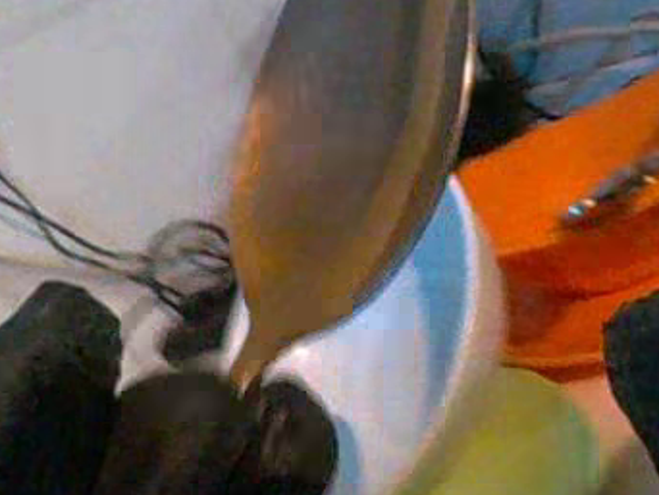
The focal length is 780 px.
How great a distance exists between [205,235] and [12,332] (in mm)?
754

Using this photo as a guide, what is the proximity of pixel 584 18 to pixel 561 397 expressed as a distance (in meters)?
0.416

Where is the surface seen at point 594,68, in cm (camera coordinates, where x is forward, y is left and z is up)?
(63.4, -21.7, 14.7)

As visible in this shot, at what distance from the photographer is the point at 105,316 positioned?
0.088 metres

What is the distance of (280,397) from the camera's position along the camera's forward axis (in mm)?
89

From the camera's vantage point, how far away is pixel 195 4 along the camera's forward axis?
82.7cm

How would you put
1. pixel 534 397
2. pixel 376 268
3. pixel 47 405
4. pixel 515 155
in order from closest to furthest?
pixel 47 405 → pixel 376 268 → pixel 534 397 → pixel 515 155

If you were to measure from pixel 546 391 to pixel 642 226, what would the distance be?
8.1cm

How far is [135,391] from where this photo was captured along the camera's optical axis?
0.090 meters

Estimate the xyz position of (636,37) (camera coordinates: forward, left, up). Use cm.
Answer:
(57.9, -23.0, 15.8)

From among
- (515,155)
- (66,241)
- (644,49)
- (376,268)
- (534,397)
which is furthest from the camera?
(66,241)

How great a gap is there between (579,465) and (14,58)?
2.204 feet

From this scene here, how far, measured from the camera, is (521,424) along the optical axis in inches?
11.68

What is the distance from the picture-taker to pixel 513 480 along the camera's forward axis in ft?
0.890

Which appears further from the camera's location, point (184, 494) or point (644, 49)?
point (644, 49)

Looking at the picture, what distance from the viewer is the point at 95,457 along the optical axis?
8.5 centimetres

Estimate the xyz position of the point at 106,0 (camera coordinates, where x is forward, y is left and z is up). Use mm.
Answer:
(784, 228, 252)

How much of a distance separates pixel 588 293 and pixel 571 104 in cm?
32.9

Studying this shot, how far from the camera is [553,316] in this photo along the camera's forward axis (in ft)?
1.223

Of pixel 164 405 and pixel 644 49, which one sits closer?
pixel 164 405

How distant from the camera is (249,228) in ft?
0.436

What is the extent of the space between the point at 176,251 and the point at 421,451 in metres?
0.602

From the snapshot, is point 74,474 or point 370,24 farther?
point 370,24
